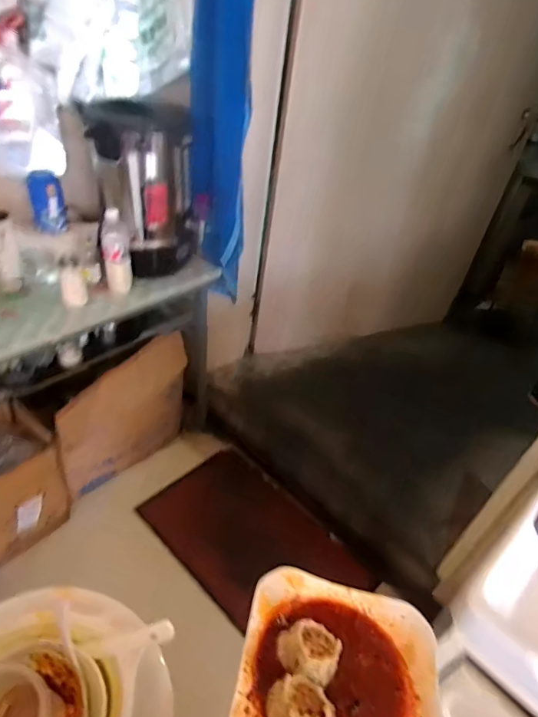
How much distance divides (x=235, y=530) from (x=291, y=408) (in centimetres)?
57.9

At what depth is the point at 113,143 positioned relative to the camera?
1.248 meters

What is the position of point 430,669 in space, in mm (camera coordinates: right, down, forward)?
(141, 273, 383)

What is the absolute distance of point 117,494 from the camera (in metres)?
1.742

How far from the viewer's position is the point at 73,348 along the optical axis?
1351 millimetres

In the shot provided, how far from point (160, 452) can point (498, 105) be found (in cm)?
190.9

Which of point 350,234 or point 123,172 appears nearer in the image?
point 123,172

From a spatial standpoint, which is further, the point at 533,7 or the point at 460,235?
the point at 460,235

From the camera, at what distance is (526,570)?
0.729m

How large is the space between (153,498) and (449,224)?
1758mm

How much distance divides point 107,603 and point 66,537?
4.435 ft

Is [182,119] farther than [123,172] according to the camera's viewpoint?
Yes

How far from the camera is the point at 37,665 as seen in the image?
1.197 ft

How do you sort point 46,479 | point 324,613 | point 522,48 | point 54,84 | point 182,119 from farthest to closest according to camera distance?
point 522,48 → point 182,119 → point 46,479 → point 54,84 → point 324,613

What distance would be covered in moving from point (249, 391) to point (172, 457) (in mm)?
448

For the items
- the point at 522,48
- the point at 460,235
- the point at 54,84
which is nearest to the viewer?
the point at 54,84

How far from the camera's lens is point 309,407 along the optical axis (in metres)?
2.021

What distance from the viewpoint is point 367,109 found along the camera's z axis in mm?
1712

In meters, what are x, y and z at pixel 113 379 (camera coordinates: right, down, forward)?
(-0.537, 0.078, 1.523)

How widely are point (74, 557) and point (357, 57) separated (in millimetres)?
1995

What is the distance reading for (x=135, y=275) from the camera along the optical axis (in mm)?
1420

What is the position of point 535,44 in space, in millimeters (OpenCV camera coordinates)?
(932, -1096, 1736)

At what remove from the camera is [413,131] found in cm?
182.8
